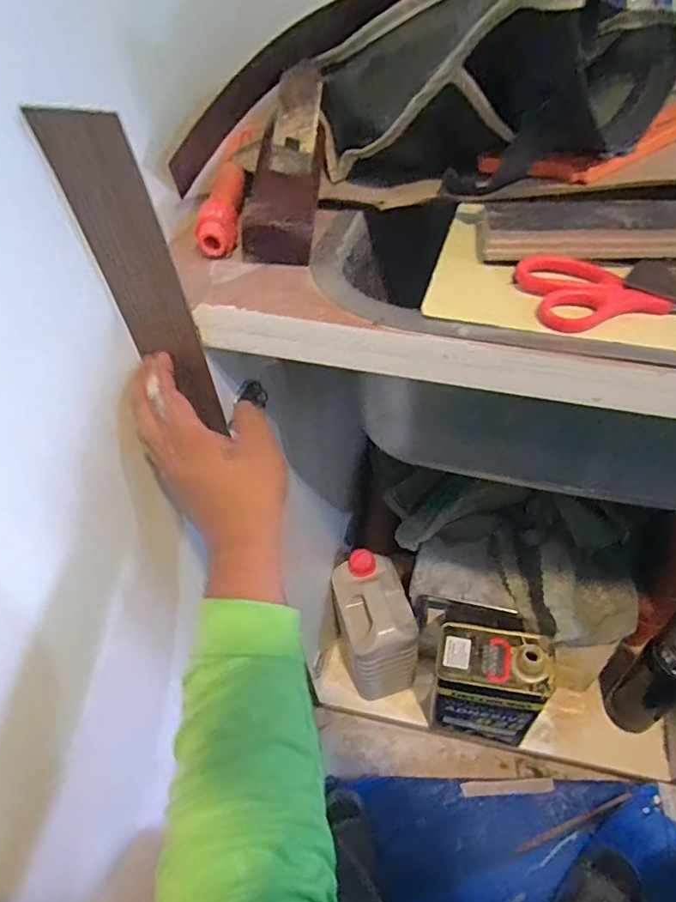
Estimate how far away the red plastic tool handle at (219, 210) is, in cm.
42.0
